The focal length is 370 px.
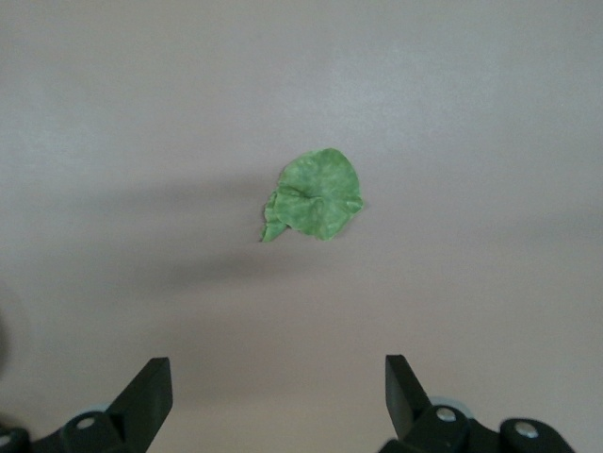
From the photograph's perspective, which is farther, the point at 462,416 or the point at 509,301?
the point at 509,301

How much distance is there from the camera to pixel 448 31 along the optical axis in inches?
16.31

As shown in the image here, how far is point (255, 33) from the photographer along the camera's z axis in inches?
16.37

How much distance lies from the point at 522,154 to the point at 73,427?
500 mm

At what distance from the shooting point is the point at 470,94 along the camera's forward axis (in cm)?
42.9

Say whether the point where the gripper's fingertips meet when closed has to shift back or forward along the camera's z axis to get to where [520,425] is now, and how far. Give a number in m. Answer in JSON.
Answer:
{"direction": "back", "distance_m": 0.066}

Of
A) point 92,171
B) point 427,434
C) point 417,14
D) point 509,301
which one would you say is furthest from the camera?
point 509,301

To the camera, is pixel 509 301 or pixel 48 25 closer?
pixel 48 25

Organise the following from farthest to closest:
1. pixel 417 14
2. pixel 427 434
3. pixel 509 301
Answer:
pixel 509 301
pixel 417 14
pixel 427 434

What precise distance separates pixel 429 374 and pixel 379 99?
378mm

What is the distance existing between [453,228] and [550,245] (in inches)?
5.17

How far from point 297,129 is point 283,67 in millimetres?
72

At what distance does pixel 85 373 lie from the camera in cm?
51.3

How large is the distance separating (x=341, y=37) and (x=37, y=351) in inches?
22.77

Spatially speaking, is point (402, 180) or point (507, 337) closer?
point (402, 180)

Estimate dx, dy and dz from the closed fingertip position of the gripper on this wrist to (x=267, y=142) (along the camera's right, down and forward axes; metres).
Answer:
(-0.034, -0.163, 0.279)

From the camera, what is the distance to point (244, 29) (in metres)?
0.415

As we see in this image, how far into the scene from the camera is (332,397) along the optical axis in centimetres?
52.0

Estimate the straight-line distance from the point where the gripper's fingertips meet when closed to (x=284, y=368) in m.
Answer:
0.373

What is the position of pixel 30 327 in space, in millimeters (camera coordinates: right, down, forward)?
(-376, 136, 497)

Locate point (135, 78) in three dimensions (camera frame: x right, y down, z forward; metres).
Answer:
(-0.199, -0.176, 0.427)

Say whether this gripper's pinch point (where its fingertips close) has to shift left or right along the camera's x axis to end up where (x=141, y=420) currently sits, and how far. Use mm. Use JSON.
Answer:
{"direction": "left", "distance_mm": 44}

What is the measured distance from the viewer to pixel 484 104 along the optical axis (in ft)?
1.417

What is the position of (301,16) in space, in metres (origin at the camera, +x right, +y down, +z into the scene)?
(-0.003, -0.240, 0.411)

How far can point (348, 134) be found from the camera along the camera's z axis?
440mm

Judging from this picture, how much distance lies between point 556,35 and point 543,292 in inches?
12.44

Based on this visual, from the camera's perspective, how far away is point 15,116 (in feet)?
1.432
